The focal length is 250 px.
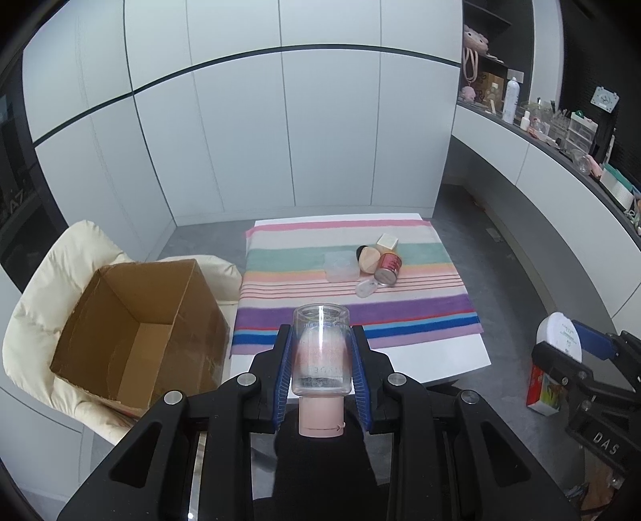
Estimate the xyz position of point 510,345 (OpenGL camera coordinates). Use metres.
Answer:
(0.910, -0.350, -0.867)

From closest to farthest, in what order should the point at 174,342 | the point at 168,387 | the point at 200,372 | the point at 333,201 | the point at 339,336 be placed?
the point at 339,336 < the point at 168,387 < the point at 174,342 < the point at 200,372 < the point at 333,201

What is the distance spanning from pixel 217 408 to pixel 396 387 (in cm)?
5.8

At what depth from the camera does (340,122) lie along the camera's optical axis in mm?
1098

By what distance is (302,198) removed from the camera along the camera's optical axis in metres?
1.444

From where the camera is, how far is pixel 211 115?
1.028 metres

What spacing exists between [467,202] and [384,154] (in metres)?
0.976

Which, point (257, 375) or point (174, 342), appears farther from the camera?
point (174, 342)

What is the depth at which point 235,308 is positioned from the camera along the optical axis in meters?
0.584

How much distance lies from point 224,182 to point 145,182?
20.75 inches

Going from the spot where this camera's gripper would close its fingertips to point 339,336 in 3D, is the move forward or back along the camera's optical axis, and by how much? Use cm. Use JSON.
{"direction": "back", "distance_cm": 2.2}

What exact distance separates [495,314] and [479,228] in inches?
28.92

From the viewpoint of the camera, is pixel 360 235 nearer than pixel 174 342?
No

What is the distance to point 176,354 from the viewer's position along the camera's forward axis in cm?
30.1

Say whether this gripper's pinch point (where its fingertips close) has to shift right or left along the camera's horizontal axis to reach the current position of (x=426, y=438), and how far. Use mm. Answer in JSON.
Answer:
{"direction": "right", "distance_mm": 30}

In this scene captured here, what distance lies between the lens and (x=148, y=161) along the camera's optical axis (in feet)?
3.777

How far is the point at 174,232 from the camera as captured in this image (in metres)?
1.534

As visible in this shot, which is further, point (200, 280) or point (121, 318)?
point (121, 318)

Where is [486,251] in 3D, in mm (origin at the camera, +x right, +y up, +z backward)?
(1064, 124, -1296)

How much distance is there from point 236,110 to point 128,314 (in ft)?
3.561

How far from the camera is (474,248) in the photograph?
1318 mm

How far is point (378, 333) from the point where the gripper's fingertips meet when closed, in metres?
0.389

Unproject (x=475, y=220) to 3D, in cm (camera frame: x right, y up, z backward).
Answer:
(115.3, 37.8, -152.7)

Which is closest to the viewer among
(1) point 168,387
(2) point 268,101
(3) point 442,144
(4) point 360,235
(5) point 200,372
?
(1) point 168,387

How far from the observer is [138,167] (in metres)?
1.065

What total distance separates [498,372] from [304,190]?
1403 mm

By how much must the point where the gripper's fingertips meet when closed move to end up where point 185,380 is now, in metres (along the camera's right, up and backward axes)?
(-0.207, -0.134, -0.185)
